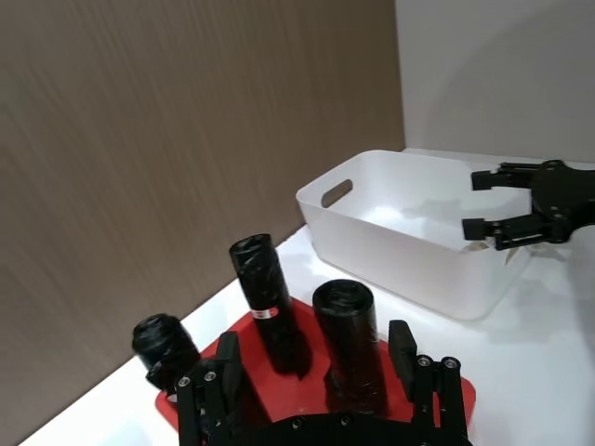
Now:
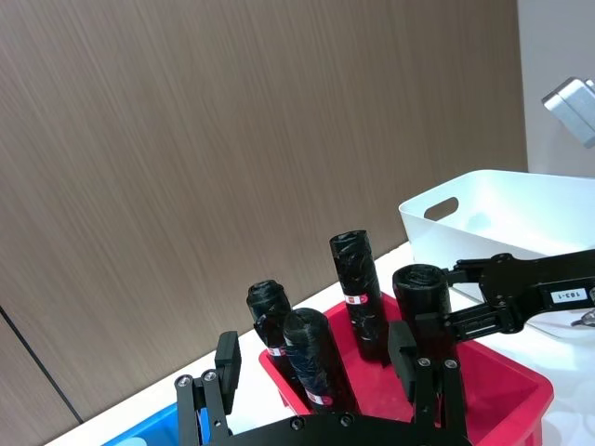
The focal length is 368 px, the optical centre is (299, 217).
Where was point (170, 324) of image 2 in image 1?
[24, 373]
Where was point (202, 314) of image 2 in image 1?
[70, 350]
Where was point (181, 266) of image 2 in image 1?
[32, 297]
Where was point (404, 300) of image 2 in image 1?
[327, 324]
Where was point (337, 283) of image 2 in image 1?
[237, 284]
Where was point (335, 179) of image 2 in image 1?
[223, 168]
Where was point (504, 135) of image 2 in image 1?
[385, 112]
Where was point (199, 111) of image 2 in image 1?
[31, 88]
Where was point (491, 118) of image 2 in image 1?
[373, 95]
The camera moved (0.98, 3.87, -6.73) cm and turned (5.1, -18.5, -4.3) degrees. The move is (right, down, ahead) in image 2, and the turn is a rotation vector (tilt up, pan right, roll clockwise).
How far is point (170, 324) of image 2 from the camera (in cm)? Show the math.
In image 1: (24, 373)
Lens distortion: small
Without the rotation = (24, 373) rotated by (-5.1, 18.5, 4.3) degrees = (161, 369)
Parallax in y = 369 - 324 = 45 px
Pixels from centre = 369 - 217 = 152 px
Depth = (focal length * move down - pixels from centre * move ahead) / parallax = (368 * 3.87 - 152 * (-6.73)) / 45 = (1424.16 - (-1022.96)) / 45 = 2447.12 / 45 = 54.4 cm
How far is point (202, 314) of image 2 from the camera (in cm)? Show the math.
In image 1: (70, 350)
Lens distortion: small
Without the rotation = (70, 350) rotated by (-5.1, 18.5, 4.3) degrees = (198, 356)
Parallax in y = 356 - 314 = 42 px
Pixels from centre = 356 - 217 = 139 px
Depth = (focal length * move down - pixels from centre * move ahead) / parallax = (368 * 3.87 - 139 * (-6.73)) / 42 = (1424.16 - (-935.47)) / 42 = 2359.63 / 42 = 56.2 cm
